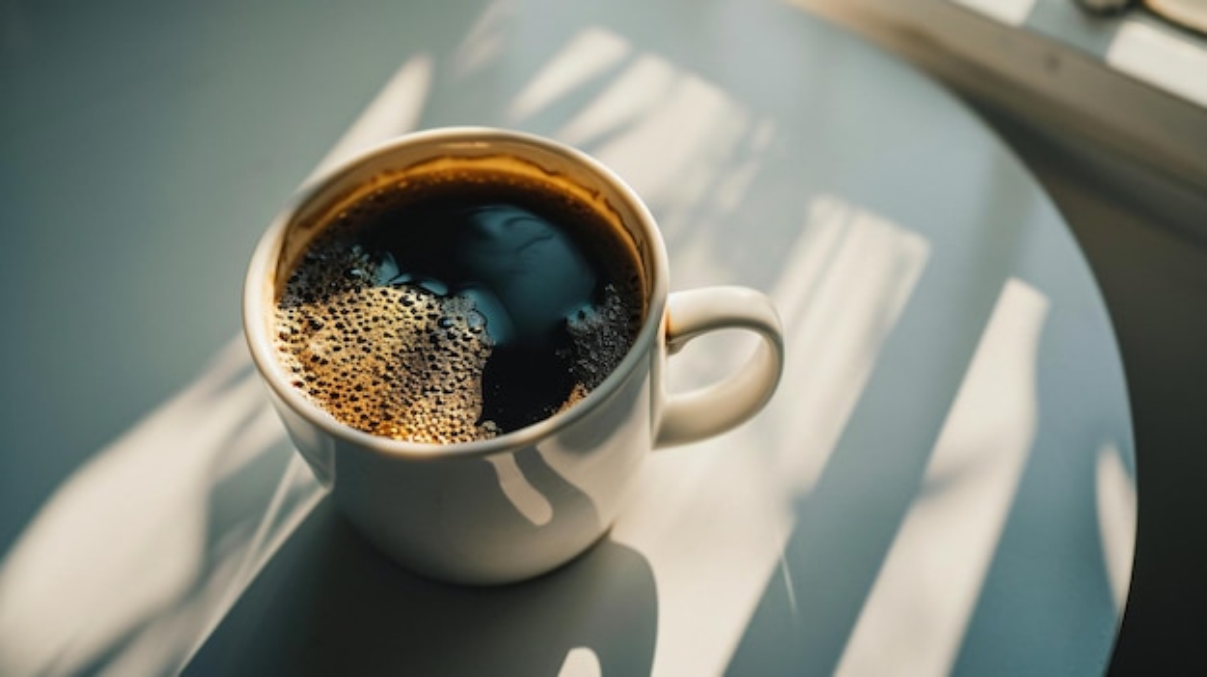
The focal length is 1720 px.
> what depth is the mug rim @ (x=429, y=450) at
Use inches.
12.6 in
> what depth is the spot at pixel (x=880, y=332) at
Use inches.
16.6 in
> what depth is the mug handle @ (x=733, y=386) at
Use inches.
14.5 in
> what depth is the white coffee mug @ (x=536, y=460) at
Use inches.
12.9 in
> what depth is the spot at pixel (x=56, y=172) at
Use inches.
18.2 in
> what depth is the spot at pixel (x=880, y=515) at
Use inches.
15.4 in
